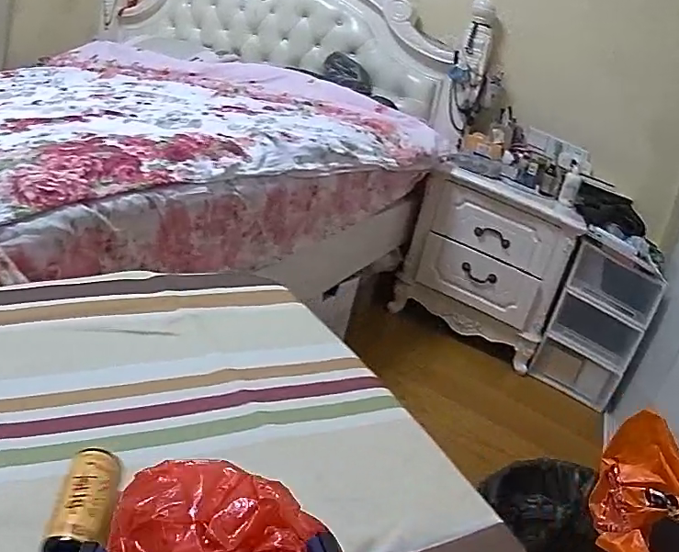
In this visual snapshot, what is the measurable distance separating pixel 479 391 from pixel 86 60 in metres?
2.010

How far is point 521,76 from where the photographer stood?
2042mm

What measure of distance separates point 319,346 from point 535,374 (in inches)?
66.94

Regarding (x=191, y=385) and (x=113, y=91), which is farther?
(x=113, y=91)

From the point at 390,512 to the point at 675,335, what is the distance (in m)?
1.446

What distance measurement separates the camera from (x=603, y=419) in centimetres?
177.9

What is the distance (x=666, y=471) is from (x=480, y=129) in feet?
6.684

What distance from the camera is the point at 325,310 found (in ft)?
4.805

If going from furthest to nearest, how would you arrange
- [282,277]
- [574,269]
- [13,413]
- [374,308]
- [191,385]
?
[374,308] → [574,269] → [282,277] → [191,385] → [13,413]

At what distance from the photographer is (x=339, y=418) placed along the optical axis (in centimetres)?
31.2

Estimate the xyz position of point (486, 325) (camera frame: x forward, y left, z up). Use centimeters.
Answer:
(189.2, -50.6, -14.8)

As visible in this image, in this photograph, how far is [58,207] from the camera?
1.882ft

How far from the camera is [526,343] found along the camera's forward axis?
72.97 inches

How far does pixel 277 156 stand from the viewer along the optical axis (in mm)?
1027

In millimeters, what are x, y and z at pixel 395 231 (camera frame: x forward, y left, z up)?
(1791, -180, 143)

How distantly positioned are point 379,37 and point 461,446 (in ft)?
5.202

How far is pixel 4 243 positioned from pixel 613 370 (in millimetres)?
1833

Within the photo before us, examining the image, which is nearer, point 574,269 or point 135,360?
point 135,360

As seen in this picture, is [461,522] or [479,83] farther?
[479,83]

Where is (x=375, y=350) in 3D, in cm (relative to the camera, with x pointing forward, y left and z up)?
(173.4, -11.1, -22.5)

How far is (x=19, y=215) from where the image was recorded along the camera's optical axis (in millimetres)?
528

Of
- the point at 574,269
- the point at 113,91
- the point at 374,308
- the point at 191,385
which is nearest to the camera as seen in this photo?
the point at 191,385

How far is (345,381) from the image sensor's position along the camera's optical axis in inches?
13.62
